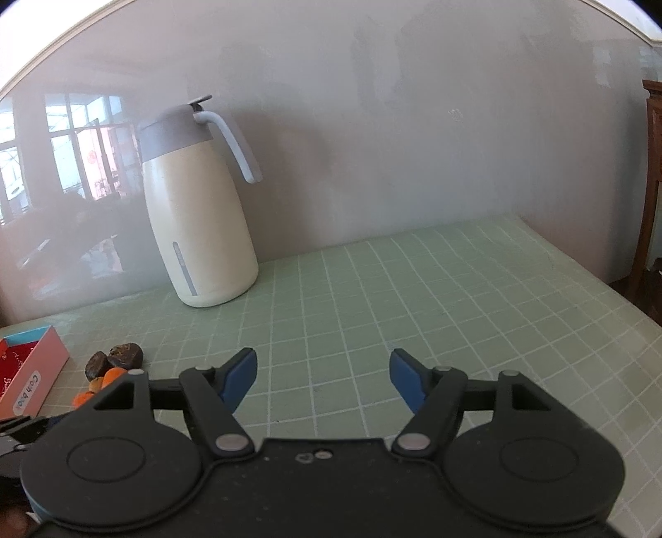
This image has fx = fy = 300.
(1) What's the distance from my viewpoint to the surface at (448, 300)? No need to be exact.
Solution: Somewhere near 0.32 meters.
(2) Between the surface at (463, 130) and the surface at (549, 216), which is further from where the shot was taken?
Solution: The more distant is the surface at (549, 216).
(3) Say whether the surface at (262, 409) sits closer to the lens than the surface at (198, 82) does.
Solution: Yes
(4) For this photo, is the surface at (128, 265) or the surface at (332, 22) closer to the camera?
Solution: The surface at (332, 22), it seems.
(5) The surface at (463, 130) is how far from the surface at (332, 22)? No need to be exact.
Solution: It comes to 0.27 meters.
